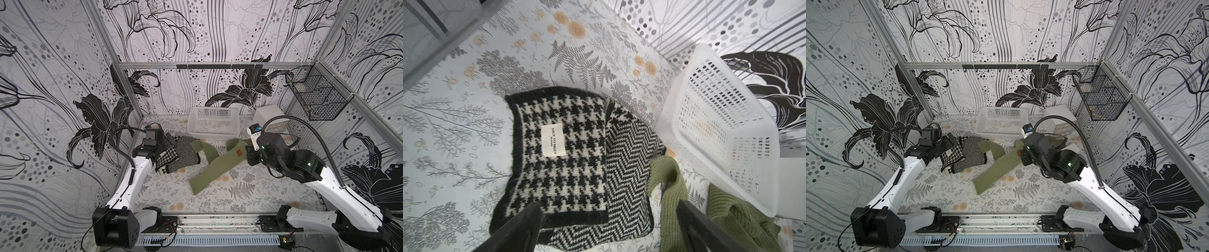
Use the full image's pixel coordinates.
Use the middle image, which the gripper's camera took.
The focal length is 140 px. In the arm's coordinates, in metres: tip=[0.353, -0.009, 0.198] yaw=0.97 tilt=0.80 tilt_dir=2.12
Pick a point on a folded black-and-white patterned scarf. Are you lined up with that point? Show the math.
Folded black-and-white patterned scarf: pixel (577, 174)
Spot straight below the gripper: (572, 184)
Offset right in the picture ≈ 0.006 m
Offset up in the picture ≈ 0.013 m
Picture right, in the arm's axes = (cos(yaw), sin(yaw)) = (cos(0.97), sin(0.97)) = (0.565, 0.825)
Picture up, in the arm's axes = (-sin(yaw), cos(yaw)) = (-0.825, 0.565)
Move = offset right * picture right + offset up * picture up = 0.006 * (0.565, 0.825) + 0.013 * (-0.825, 0.565) = (-0.007, 0.012) m
Goal = tip + move = (0.353, -0.009) + (-0.007, 0.012) = (0.346, 0.003) m
Distance to move = sqrt((-0.007)^2 + 0.012^2) = 0.014 m
Lined up (within 0.02 m)? 0.014 < 0.02, so yes
